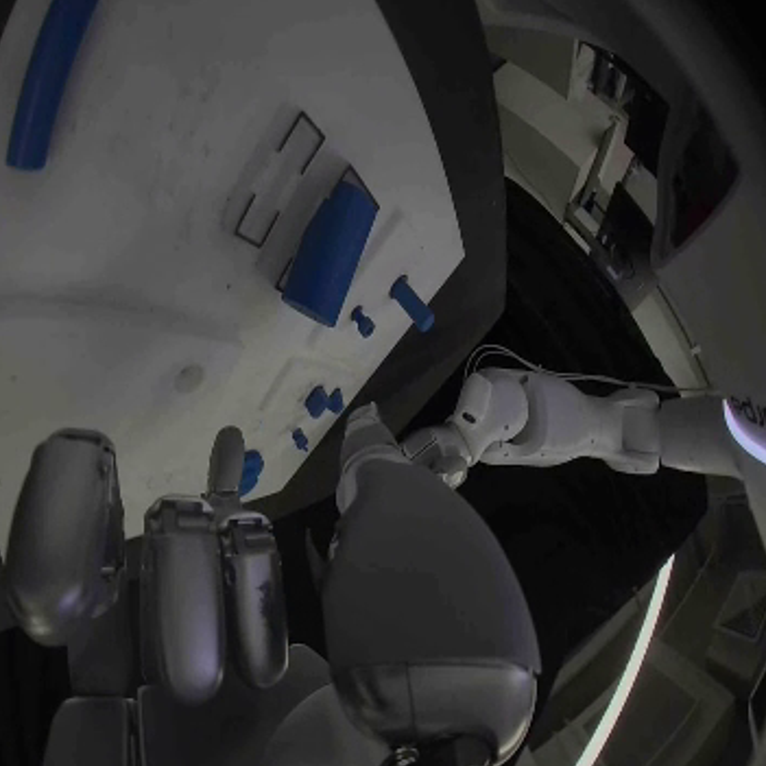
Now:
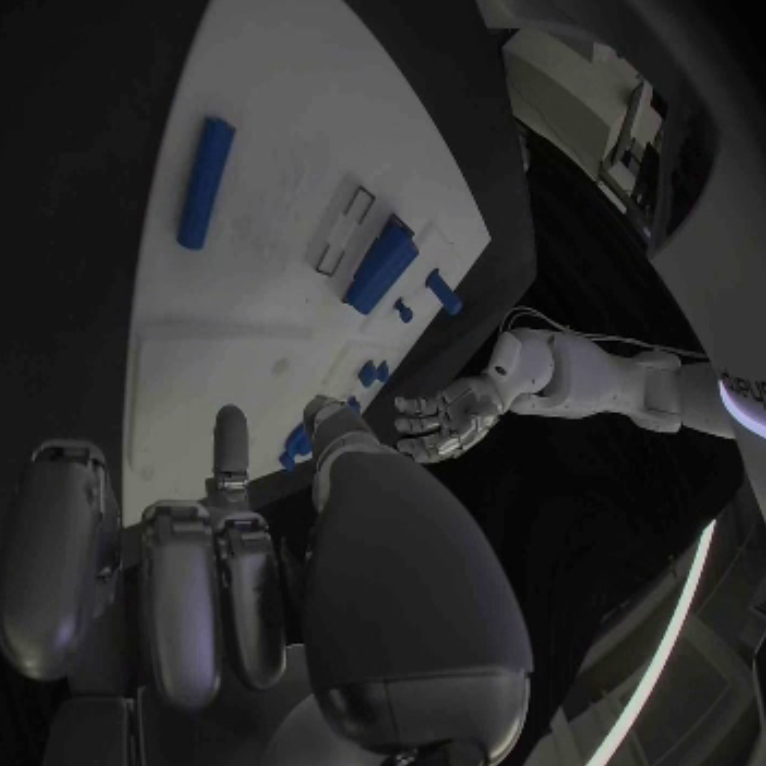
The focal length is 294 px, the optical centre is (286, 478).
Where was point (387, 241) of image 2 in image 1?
[341, 205]
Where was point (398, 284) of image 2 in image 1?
[356, 287]
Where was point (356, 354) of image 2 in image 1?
[302, 375]
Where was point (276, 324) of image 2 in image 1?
[180, 313]
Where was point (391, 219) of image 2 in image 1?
[347, 174]
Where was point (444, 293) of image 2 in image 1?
[413, 307]
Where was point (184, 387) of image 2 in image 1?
[49, 392]
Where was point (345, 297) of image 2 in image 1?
[283, 284]
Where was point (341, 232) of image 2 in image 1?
[273, 179]
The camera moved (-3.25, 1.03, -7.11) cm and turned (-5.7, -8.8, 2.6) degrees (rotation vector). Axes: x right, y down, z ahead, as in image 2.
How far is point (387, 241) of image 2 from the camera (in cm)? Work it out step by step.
Match in image 1: (341, 205)
Lens distortion: too large to triangulate
Depth by eye ≈ 17.6 cm
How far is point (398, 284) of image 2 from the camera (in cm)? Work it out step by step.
Match in image 1: (356, 287)
Lens distortion: too large to triangulate
Depth by eye ≈ 25.5 cm
